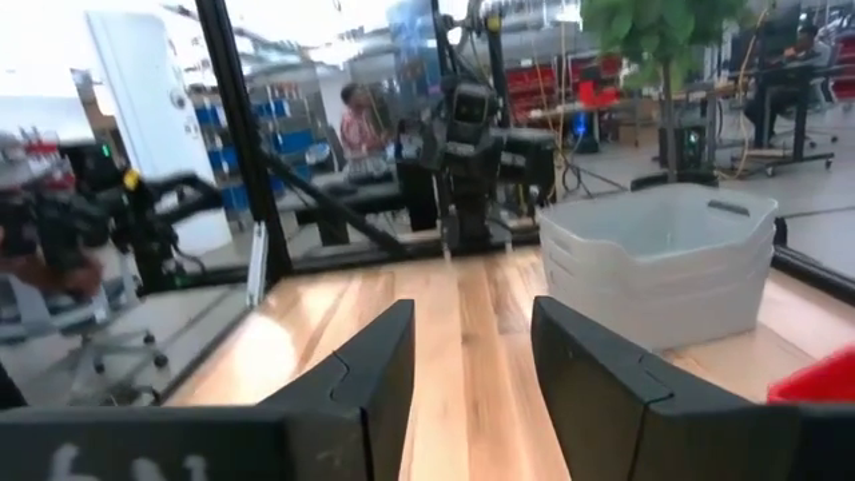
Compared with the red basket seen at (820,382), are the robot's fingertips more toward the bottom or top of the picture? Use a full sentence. The robot's fingertips are nearer the top of the picture than the red basket seen at (820,382).
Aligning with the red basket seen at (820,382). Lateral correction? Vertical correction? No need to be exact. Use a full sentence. Pointing the fingers straight at the red basket seen at (820,382) calls for a shift of 0.21m right and 0.10m down.
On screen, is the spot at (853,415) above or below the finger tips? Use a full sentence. The spot at (853,415) appears below the finger tips in the shot.
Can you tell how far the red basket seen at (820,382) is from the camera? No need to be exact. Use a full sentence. In camera coordinates, the red basket seen at (820,382) has a depth of 0.24m.
